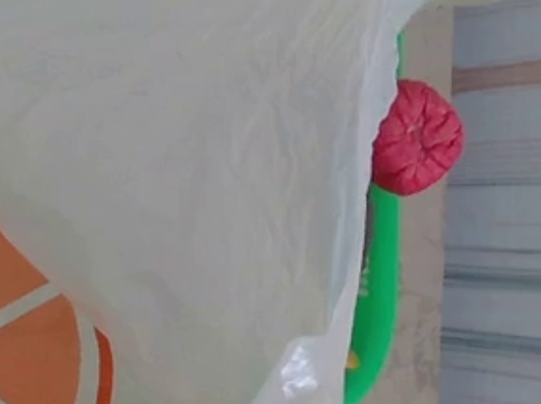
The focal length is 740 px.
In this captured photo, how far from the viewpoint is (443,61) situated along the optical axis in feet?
2.649

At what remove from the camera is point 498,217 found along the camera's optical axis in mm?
840

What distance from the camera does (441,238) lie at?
79.9 centimetres

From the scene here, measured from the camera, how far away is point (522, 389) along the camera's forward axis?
814mm

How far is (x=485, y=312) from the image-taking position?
84.3cm

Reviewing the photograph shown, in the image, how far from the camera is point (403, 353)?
0.736 m

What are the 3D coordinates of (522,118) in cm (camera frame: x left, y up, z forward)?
(-27.4, 8.9, 83.1)

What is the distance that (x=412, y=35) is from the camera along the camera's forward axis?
0.750m

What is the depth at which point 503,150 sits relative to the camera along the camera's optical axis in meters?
0.840

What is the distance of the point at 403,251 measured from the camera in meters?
0.732
